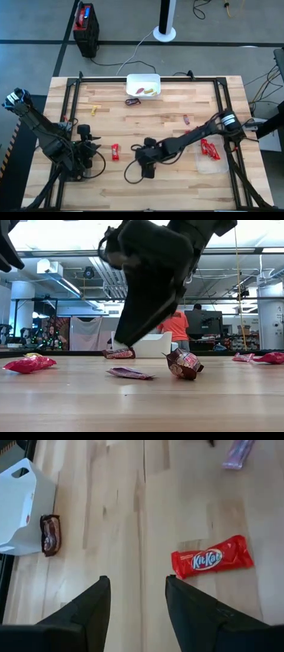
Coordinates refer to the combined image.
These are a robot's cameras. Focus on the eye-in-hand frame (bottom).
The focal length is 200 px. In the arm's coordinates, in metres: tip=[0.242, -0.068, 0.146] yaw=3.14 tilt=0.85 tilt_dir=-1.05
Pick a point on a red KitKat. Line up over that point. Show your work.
Red KitKat: pixel (213, 557)
Going straight down, the gripper lands at: (193, 605)
Offset right in the picture ~ 0.032 m
Offset up in the picture ~ 0.050 m
Picture right, in the arm's axes = (cos(yaw), sin(yaw)) = (cos(3.14), sin(3.14)) = (-1.000, 0.002)
Picture up, in the arm's axes = (-sin(yaw), cos(yaw)) = (-0.002, -1.000)
Move = offset right * picture right + offset up * picture up = 0.032 * (-1.000, 0.002) + 0.050 * (-0.002, -1.000) = (-0.032, -0.050) m
Target = tip + move = (0.242, -0.068) + (-0.032, -0.050) = (0.210, -0.118) m
Distance to move = sqrt((-0.032)**2 + (-0.050)**2) = 0.059 m
Lined up before the move (within 0.02 m)? 0.059 >= 0.02, so no
